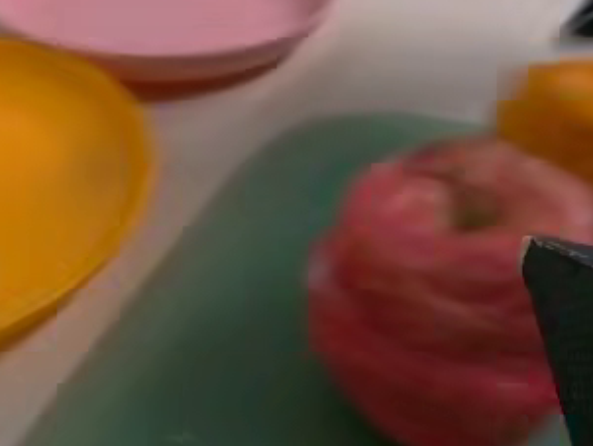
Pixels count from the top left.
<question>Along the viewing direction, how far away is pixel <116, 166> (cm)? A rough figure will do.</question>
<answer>approximately 29 cm</answer>
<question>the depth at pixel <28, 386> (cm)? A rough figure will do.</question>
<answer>approximately 21 cm</answer>
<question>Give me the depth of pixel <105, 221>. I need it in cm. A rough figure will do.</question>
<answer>approximately 26 cm</answer>
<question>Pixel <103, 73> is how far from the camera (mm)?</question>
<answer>approximately 340 mm</answer>
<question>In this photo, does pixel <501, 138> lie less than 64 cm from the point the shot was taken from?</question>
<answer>yes</answer>
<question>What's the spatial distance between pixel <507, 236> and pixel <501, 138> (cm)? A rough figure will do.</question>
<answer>approximately 9 cm</answer>
